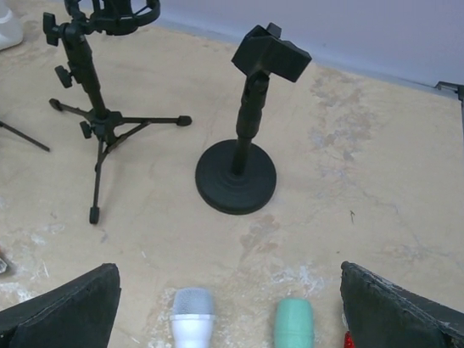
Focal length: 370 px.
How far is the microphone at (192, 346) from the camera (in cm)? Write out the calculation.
Actual span ≈ 3.5 cm
Opposite edges: (175, 346), (209, 346)
Span in pixels = 209 - 175 = 34 px
Distance from the camera = focal length × actual span / span in pixels = 370 × 3.5 / 34 = 38.1 cm
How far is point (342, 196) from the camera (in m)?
0.512
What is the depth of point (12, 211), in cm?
45.6
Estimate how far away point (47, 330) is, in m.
0.088
